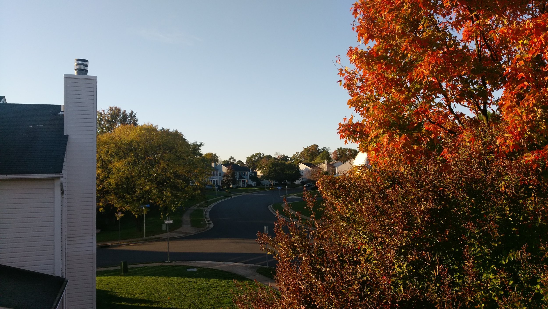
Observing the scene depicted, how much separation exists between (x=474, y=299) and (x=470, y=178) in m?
1.49

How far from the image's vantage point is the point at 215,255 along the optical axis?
23422mm

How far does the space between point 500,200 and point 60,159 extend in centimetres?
1012

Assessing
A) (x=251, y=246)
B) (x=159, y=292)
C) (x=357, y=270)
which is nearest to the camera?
(x=357, y=270)

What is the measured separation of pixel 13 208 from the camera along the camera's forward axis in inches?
364

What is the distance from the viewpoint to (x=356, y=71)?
7.79 metres

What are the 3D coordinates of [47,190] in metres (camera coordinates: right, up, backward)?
(-5.92, -0.93, -9.48)

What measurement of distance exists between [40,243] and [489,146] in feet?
33.9

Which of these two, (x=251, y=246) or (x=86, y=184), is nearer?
(x=86, y=184)

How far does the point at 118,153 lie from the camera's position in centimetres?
3147

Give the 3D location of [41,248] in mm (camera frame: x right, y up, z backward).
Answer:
(-5993, -2412, -9391)

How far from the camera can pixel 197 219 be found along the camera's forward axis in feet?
135

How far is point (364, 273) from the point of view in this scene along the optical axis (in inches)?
163

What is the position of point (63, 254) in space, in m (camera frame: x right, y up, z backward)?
(-5.90, -2.80, -10.18)

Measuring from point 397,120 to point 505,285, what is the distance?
3.21 meters

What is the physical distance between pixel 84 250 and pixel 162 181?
21.1m

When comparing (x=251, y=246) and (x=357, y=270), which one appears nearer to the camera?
(x=357, y=270)

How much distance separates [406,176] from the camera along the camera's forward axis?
507 cm

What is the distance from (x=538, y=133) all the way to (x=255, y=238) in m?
26.9

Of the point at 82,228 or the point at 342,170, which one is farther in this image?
the point at 82,228

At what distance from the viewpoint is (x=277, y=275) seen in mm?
4578

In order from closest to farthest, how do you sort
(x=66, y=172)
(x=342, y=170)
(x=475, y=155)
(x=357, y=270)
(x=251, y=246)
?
(x=357, y=270) → (x=475, y=155) → (x=342, y=170) → (x=66, y=172) → (x=251, y=246)

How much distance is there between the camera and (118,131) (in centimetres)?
3275
